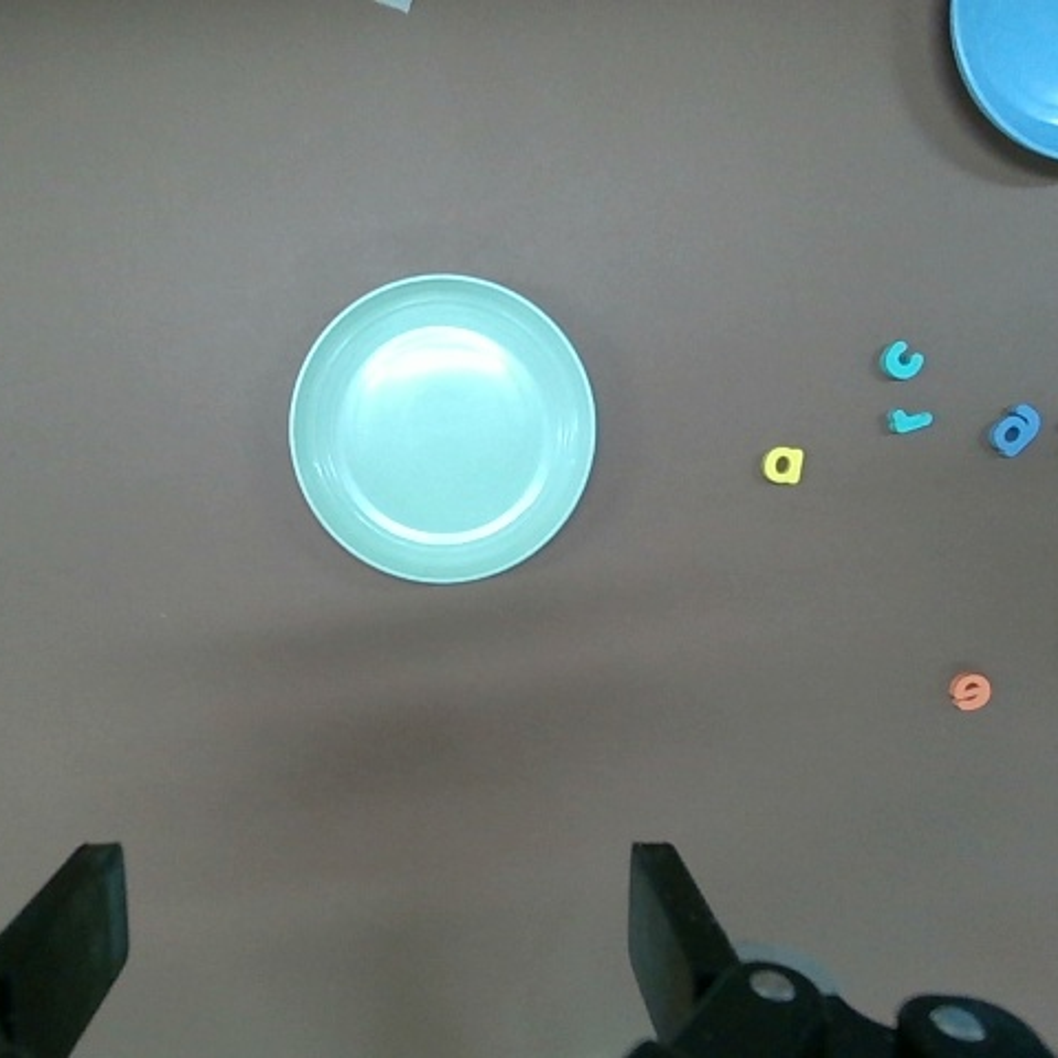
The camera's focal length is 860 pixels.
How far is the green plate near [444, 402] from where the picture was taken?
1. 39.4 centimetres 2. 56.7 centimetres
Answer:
2
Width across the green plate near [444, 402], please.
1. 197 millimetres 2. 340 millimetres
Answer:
1
